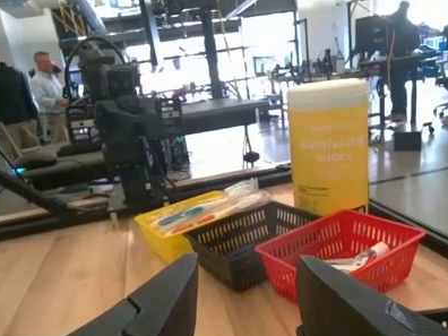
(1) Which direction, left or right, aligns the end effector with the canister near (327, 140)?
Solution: Right.
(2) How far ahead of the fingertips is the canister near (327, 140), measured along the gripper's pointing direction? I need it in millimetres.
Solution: 380 mm.
